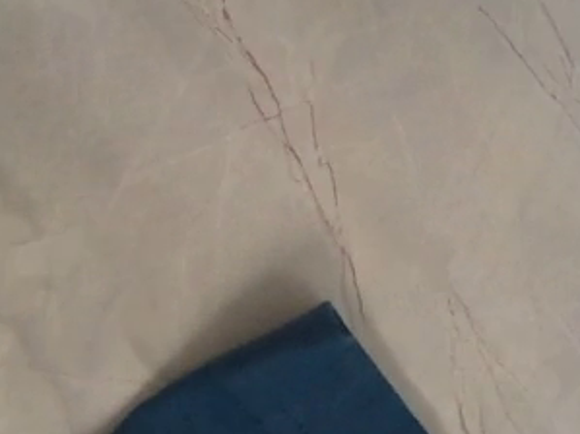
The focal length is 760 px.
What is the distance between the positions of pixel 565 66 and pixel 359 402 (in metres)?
0.080

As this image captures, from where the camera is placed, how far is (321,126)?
0.472 ft

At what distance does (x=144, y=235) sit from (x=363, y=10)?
5.8 centimetres

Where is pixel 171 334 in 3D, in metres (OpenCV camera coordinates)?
(-0.022, 0.022, 0.141)

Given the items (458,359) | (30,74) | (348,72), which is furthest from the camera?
(458,359)

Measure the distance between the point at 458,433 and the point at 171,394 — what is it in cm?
6.6

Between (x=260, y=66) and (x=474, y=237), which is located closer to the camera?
(x=260, y=66)

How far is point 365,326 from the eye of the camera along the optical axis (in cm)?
15.5

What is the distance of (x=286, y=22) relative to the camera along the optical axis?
0.452ft

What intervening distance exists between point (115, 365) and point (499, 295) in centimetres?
8.2

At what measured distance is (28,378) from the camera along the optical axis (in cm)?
13.3

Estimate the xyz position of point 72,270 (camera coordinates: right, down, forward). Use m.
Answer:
(-0.038, 0.009, 0.132)

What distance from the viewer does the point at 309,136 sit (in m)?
0.143

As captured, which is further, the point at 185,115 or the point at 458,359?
the point at 458,359

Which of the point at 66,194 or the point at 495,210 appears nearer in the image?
the point at 66,194

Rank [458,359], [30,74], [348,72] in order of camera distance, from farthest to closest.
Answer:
[458,359] → [348,72] → [30,74]

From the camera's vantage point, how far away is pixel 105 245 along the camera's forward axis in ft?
0.437

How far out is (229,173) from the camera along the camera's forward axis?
0.456 feet

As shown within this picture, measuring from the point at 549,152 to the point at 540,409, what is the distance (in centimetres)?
5.8

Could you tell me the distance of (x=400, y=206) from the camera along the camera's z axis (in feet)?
0.502

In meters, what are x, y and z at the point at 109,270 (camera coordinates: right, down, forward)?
(-0.032, 0.010, 0.134)

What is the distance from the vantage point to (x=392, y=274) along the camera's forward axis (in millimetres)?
155

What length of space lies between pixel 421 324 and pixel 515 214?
0.099 feet
